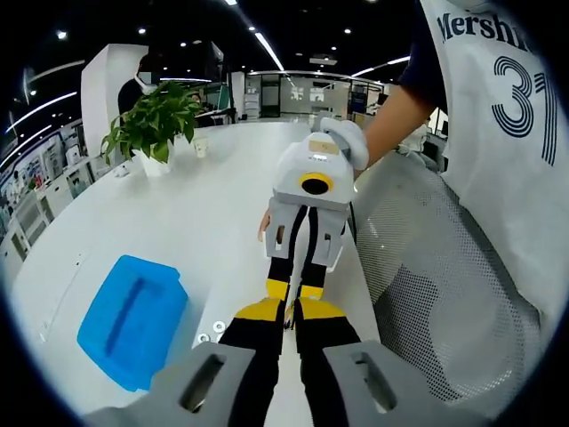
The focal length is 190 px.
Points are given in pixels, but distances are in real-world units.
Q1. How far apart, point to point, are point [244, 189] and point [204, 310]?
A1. 13.0 in

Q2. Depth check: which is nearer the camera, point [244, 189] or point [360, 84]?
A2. Point [244, 189]

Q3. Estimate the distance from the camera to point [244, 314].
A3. 3.3 in

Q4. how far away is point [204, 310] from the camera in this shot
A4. 7.8 in

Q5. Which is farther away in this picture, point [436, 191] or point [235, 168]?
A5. Point [235, 168]

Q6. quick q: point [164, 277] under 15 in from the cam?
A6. Yes

